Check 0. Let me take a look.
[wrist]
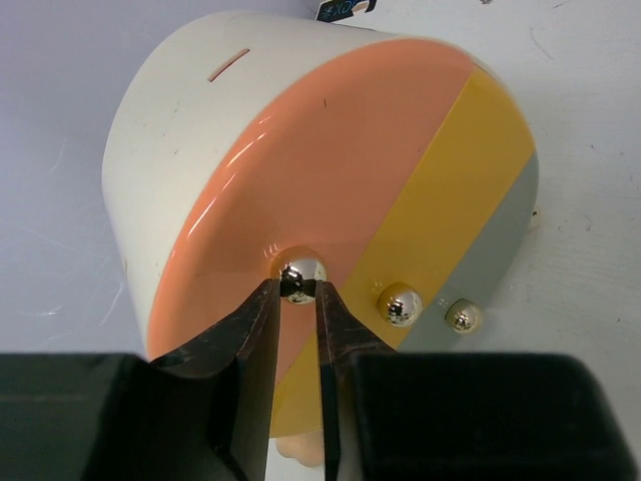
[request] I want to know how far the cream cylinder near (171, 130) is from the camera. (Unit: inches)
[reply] 6.8 inches.
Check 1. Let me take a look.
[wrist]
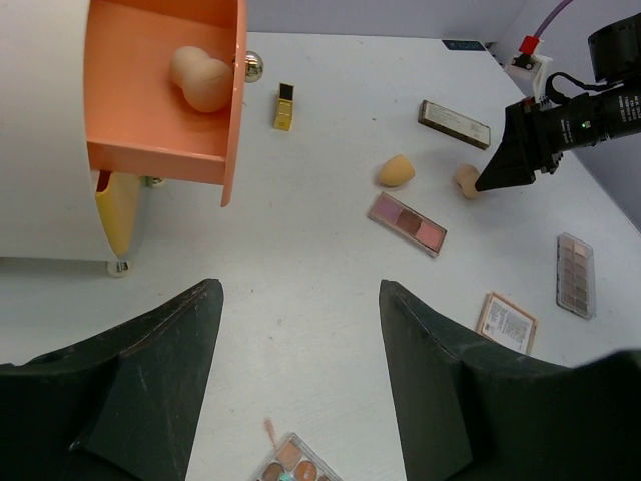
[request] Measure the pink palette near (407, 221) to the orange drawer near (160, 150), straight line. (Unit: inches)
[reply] 14.4 inches.
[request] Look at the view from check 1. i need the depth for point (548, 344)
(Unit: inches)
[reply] 19.5 inches.
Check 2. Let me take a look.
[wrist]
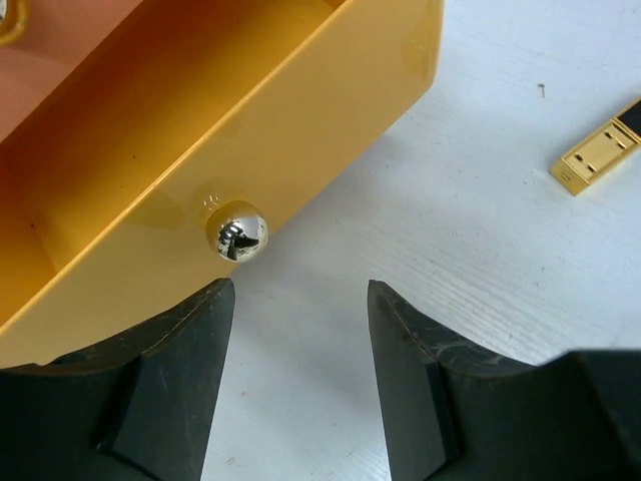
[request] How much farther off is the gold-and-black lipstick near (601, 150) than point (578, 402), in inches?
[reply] 7.4 inches.
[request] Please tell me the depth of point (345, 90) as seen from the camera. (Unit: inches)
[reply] 5.2 inches.
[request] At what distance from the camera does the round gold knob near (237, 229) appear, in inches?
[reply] 5.1 inches.
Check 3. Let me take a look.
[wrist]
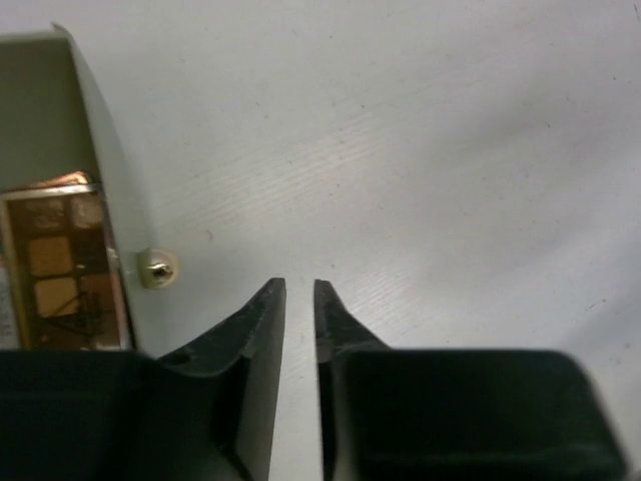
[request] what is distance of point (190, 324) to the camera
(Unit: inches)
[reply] 10.4 inches.
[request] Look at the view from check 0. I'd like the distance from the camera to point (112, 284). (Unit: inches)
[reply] 19.2 inches.
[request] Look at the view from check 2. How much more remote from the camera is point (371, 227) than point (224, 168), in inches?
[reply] 6.0 inches.
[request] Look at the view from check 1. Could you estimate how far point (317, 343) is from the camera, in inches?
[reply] 16.5 inches.
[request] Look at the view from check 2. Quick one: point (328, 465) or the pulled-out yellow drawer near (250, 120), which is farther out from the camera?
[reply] Point (328, 465).
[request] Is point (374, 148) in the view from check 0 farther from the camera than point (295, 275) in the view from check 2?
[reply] No.
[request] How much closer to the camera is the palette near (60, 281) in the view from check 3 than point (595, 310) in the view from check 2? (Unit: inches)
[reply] 1.4 inches.
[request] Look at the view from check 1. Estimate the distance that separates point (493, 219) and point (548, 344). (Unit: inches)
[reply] 7.4 inches.
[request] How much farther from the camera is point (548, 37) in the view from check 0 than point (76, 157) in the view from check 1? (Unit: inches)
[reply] 3.5 inches.
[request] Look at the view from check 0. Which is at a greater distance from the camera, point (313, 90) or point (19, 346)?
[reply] Point (19, 346).
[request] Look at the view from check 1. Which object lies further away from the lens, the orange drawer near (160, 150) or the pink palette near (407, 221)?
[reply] The pink palette.
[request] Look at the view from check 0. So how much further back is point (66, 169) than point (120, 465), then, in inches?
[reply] 15.5 inches.
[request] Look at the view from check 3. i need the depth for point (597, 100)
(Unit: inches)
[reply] 13.3 inches.
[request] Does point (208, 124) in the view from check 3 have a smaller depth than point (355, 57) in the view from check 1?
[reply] Yes.
